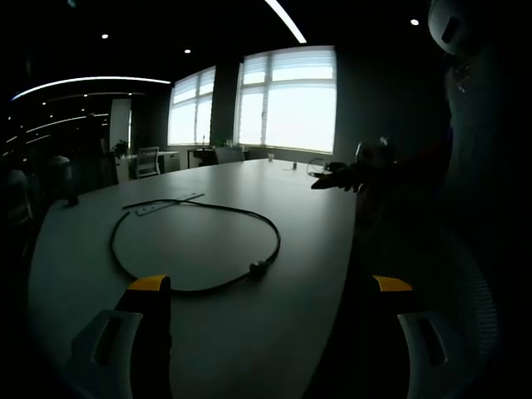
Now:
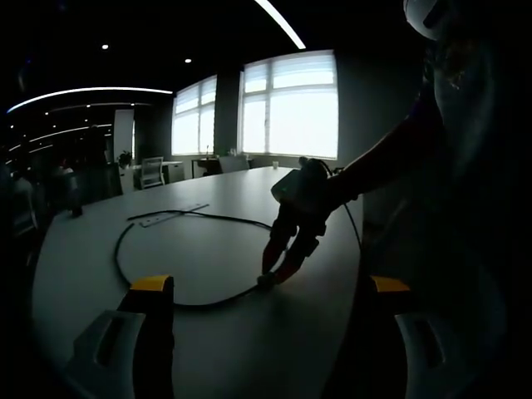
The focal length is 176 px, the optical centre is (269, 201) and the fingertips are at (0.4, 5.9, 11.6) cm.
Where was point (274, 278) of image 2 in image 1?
[267, 266]
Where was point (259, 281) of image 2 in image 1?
[251, 268]
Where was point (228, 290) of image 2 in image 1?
[222, 277]
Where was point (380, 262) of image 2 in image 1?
[371, 257]
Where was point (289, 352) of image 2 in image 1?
[280, 338]
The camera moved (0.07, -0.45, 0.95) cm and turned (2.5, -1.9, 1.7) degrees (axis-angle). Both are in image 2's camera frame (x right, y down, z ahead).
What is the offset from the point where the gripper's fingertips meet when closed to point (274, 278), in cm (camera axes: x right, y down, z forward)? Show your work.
Match in image 1: (267, 266)
Lens distortion: small
Without the rotation = (267, 266) rotated by (-2.5, 1.9, -1.7) degrees = (275, 275)
Disparity in y = 275 - 278 = -3 px, too small to triangulate
Estimated depth: about 27.3 cm
Right of the camera: about 0.9 cm
Down from the camera: about 12.8 cm
Offset = (right, down, depth) - fingertips = (0.9, 12.8, 27.3) - (0.4, 5.9, 11.6) = (0.5, 6.9, 15.7) cm
Would the fingertips close on that exact spot? no
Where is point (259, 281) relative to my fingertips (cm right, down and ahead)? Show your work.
Match in image 1: (251, 268)
Lens distortion: small
Without the rotation = (251, 268) rotated by (-2.5, 1.9, -1.7) degrees = (259, 277)
Disparity in y = 277 - 281 = -4 px, too small to triangulate
Estimated depth: about 27.1 cm
Right of the camera: about -1.5 cm
Down from the camera: about 13.2 cm
Offset = (right, down, depth) - fingertips = (-1.5, 13.2, 27.1) - (0.4, 5.9, 11.6) = (-1.9, 7.3, 15.5) cm
Would the fingertips close on that exact spot? no
